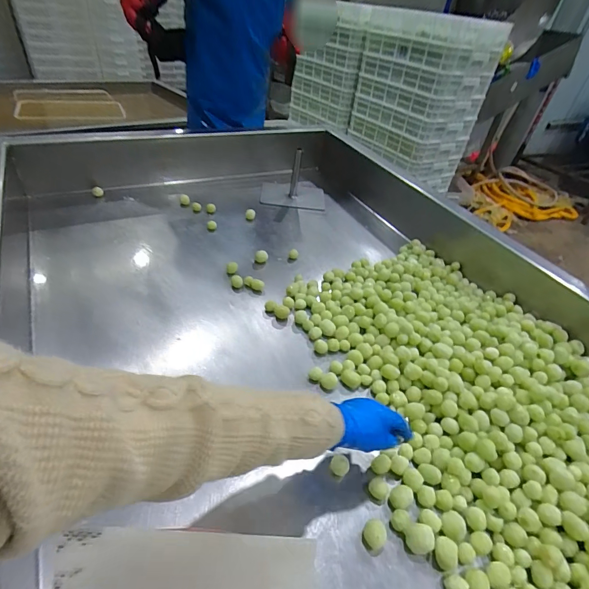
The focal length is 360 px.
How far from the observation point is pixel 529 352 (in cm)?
70.4

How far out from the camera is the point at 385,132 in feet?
6.540

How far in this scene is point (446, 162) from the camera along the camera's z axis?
193.1 centimetres

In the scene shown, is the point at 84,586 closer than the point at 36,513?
No

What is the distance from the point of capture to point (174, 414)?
270 millimetres

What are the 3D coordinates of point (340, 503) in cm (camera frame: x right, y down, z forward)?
(6.7, 30.7, 53.0)

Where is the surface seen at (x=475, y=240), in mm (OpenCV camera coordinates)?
(526, -157, 1049)

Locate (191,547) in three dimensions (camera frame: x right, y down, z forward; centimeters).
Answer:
(-11.8, 29.0, 41.4)

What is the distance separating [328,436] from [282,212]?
0.873 metres

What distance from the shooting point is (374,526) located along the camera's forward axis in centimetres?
49.5

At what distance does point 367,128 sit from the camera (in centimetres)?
209.3

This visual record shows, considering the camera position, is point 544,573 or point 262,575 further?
point 544,573

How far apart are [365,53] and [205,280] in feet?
6.139

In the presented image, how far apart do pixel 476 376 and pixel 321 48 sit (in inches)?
81.26

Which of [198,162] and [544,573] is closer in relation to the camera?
[544,573]

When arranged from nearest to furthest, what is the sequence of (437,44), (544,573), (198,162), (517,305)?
(544,573), (517,305), (198,162), (437,44)

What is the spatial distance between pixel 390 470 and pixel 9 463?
534mm

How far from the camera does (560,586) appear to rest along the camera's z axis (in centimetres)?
47.3

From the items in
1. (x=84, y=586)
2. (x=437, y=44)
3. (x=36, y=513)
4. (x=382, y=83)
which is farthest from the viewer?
(x=382, y=83)

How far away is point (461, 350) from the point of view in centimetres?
71.5

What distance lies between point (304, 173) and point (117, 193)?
699 millimetres

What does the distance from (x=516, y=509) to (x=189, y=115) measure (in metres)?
1.483

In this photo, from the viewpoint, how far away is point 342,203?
1277 mm
